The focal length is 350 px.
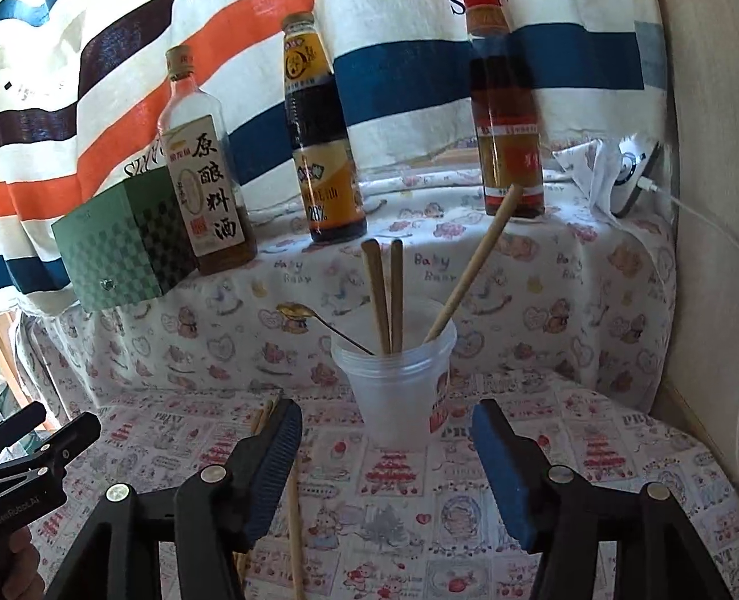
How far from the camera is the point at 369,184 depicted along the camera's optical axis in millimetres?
405

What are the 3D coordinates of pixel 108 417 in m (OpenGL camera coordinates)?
(-0.379, -0.163, -0.379)

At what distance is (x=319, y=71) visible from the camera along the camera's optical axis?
275 millimetres

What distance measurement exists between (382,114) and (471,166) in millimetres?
180

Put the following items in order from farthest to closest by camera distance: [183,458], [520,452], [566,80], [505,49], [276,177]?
[276,177] → [183,458] → [505,49] → [566,80] → [520,452]

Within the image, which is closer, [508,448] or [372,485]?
[508,448]

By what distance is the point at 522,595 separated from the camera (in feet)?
0.450

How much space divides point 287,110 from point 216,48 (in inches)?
5.15

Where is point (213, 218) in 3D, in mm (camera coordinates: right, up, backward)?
(-160, 84, -327)

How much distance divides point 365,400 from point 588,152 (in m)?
0.332

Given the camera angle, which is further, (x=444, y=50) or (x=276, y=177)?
(x=276, y=177)

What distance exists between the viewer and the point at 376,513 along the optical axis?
0.726 ft

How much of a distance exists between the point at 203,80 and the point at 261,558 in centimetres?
46.2

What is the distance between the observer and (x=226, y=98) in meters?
0.317

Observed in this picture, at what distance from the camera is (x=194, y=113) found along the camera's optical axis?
0.280 m

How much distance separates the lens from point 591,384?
0.990ft

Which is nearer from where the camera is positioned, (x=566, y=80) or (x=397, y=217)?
(x=566, y=80)

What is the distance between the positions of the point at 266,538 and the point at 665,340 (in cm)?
41.5

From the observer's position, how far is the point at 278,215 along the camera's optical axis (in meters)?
0.421

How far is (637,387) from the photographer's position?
12.35 inches

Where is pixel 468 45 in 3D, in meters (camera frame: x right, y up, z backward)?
(0.092, 0.252, -0.267)

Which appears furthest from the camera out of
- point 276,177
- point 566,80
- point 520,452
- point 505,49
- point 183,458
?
point 276,177

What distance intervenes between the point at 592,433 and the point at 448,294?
0.183 meters
